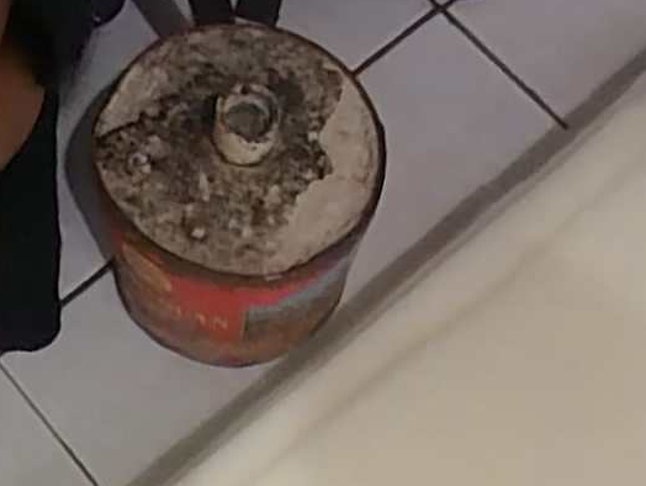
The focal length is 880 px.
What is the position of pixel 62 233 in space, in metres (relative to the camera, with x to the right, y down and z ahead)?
(-0.173, -0.007, 0.572)

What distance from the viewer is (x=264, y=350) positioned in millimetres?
538

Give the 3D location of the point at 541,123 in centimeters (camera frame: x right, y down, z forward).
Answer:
(14.8, -8.0, 65.0)

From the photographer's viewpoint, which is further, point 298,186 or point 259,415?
point 259,415

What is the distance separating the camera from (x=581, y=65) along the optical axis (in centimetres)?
66.5

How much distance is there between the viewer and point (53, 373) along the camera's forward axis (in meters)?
0.55

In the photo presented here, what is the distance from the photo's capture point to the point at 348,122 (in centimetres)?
46.8

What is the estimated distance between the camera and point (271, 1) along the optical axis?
0.51 m

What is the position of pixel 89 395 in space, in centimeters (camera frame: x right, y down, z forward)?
(-14.9, 9.7, 54.7)

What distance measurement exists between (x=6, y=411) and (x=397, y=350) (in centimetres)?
24.8

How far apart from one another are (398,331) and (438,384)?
39mm

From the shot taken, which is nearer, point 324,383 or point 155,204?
point 155,204

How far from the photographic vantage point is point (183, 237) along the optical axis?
43.0cm

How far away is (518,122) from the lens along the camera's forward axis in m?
0.65

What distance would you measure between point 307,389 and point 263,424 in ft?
0.11

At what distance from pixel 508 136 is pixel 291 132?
9.40 inches

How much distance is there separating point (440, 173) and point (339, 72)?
25.1 cm

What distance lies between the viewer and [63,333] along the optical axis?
0.55m

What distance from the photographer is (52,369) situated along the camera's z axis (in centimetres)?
54.6

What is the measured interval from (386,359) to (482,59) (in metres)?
0.26

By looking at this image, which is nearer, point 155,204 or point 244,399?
point 155,204
